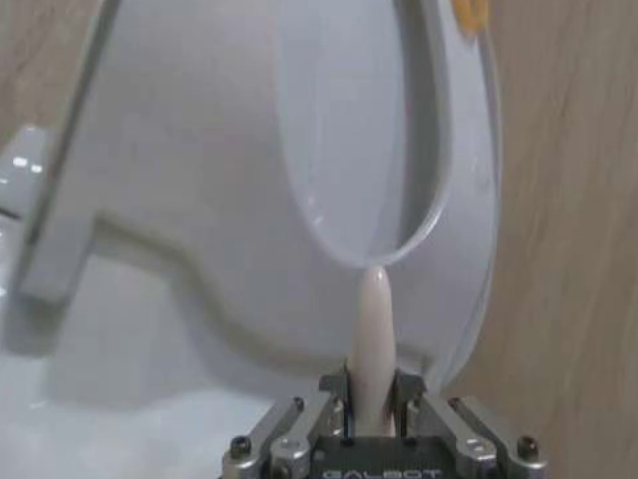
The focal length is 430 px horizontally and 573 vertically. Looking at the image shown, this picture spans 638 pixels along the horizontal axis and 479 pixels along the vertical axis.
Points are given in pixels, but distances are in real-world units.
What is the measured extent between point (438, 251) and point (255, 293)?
173 mm

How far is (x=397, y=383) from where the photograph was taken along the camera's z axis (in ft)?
0.60

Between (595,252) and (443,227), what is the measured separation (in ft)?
1.27

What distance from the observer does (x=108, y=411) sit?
0.28 m

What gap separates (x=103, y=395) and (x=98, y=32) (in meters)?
0.16

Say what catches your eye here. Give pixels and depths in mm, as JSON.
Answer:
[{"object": "handle", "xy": [375, 319], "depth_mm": 182}]

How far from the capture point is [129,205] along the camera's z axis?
26.8 cm

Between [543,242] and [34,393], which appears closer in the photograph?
[34,393]

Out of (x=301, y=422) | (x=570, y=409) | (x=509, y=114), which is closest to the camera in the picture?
(x=301, y=422)

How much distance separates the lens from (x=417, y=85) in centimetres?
46.9

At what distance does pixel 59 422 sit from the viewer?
0.863ft

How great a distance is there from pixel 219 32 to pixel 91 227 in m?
0.12

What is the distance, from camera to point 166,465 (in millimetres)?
284

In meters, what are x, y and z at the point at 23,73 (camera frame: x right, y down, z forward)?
(-0.326, -0.137, 0.501)

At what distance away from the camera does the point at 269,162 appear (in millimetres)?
298

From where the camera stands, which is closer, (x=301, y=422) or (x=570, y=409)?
(x=301, y=422)

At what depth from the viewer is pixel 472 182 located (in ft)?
1.40

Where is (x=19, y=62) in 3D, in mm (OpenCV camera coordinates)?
(-328, -145, 499)
